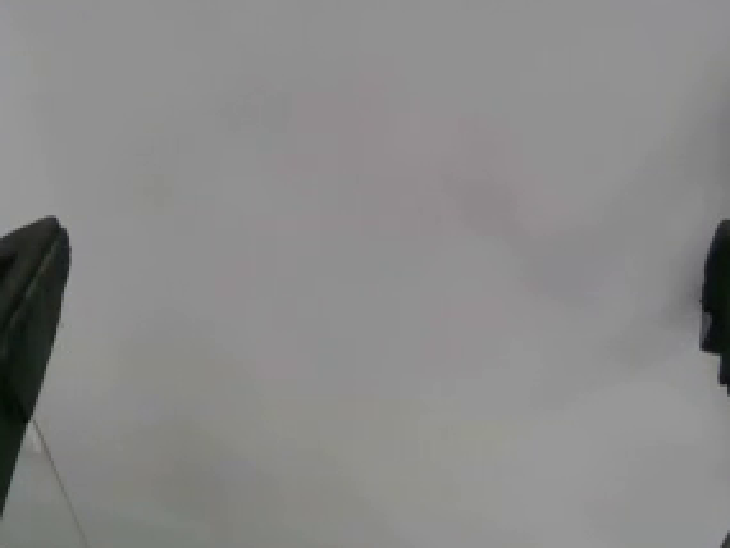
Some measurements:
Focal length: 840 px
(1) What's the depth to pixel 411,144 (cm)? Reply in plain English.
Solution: Seen from the camera, pixel 411,144 lies at a depth of 28.3cm.
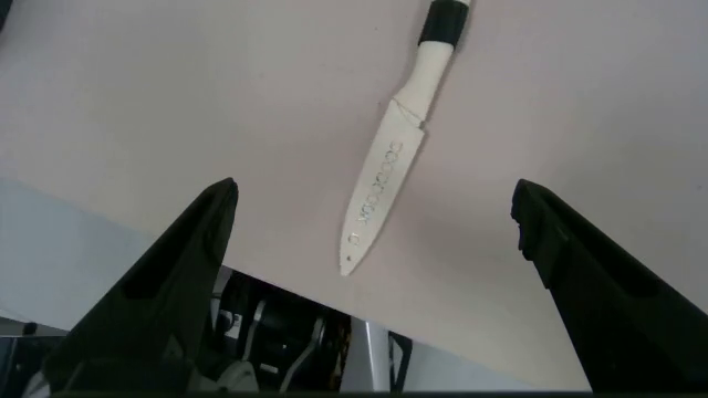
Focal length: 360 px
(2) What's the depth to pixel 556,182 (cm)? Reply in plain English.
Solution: Seen from the camera, pixel 556,182 lies at a depth of 22.2cm.
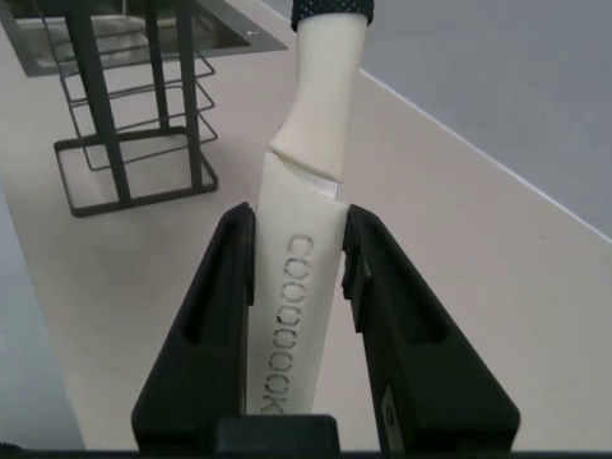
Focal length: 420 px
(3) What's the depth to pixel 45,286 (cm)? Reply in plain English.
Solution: Seen from the camera, pixel 45,286 lies at a depth of 33.8cm.
